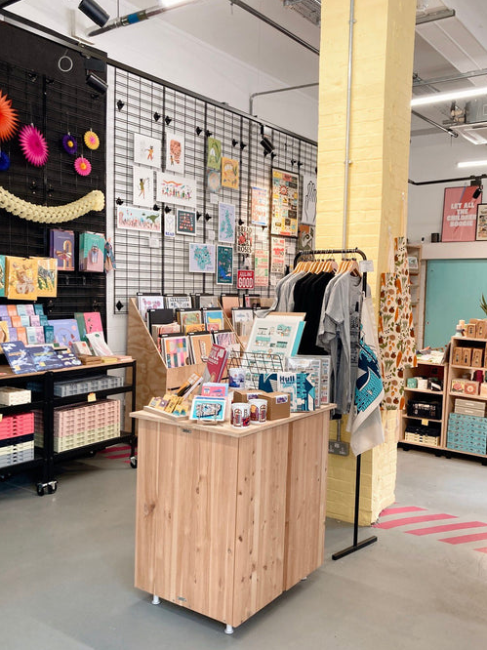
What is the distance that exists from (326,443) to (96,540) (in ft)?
5.53

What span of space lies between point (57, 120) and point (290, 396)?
3.84 metres

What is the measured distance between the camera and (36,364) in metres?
4.68

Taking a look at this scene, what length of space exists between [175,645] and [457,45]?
626cm

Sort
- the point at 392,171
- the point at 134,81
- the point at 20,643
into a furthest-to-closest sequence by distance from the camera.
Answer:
the point at 134,81 → the point at 392,171 → the point at 20,643

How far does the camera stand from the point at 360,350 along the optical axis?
3838 mm

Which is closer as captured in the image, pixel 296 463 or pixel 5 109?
pixel 296 463

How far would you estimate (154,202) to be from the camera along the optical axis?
655 cm

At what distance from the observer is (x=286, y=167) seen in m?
8.76

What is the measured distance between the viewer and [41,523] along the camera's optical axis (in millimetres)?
4124

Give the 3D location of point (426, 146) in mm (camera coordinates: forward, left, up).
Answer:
(11788, -3632, 3541)

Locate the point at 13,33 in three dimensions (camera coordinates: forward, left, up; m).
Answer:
(5.09, 1.97, 2.49)

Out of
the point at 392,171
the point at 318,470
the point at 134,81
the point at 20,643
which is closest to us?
the point at 20,643

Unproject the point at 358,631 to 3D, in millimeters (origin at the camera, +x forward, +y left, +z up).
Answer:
(2900, -571, -1521)

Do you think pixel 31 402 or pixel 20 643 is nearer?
pixel 20 643

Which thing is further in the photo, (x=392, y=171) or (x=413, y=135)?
(x=413, y=135)

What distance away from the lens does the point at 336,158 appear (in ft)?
14.7

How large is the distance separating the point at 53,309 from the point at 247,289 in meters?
3.12

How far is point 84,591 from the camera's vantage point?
3.20 metres

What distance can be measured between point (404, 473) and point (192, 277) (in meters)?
3.32

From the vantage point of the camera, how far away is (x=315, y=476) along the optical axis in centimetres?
336

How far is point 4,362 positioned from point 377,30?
4.02 meters

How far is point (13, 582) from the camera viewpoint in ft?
10.8
